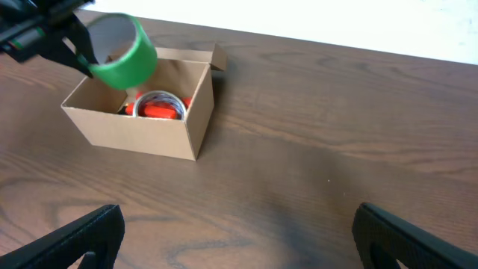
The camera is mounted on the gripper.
fingertips to the green tape roll, forward component along the gripper's axis only in mm? 278mm
As seen by the hand camera, should the hand move up or down to line up on the green tape roll? Up
What's the lateral misalignment of the green tape roll relative to the jaws in mm? 164mm to the left
